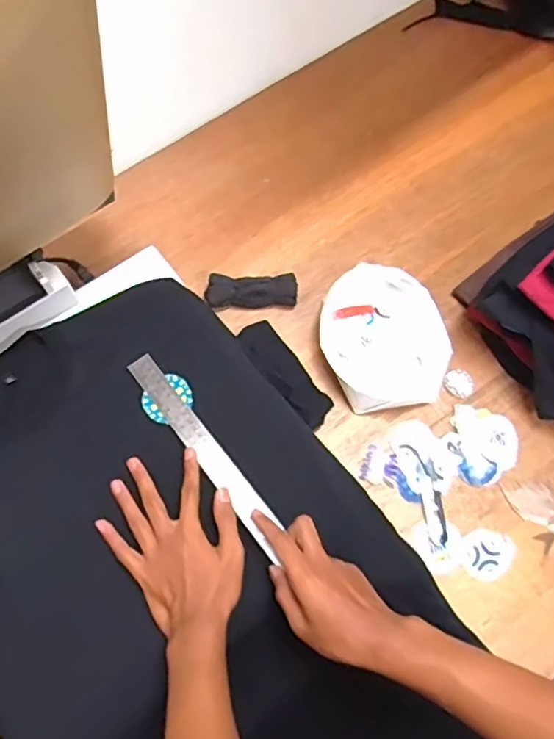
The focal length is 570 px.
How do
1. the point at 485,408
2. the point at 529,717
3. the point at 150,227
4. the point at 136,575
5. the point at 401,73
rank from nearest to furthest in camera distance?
1. the point at 529,717
2. the point at 136,575
3. the point at 485,408
4. the point at 150,227
5. the point at 401,73

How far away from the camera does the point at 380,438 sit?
754mm

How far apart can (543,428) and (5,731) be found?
28.62 inches

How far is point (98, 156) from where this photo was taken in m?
0.612

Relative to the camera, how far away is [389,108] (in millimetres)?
929

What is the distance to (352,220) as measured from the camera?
2.824 feet

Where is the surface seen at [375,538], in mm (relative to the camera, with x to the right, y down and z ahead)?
(107, 183, 618)

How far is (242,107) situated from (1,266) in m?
0.503

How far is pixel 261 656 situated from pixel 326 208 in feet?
2.048

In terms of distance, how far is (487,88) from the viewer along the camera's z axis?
95.3 centimetres

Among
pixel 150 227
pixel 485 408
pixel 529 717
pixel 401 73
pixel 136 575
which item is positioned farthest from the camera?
pixel 401 73

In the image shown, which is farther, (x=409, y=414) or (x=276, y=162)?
(x=276, y=162)

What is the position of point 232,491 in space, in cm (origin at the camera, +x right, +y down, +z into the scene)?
(-4.7, 12.9, 60.4)

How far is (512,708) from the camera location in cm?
41.8

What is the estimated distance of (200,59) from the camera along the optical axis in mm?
867

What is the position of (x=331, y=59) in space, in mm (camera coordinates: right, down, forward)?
(94, -541, 992)

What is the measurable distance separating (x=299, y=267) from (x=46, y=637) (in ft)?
1.866

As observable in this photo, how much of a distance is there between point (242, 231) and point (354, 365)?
0.270 metres

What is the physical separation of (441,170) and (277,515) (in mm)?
621

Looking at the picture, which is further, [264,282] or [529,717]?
[264,282]

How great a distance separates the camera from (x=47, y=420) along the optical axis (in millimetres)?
648

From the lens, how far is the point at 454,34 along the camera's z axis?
989mm

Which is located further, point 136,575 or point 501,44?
point 501,44
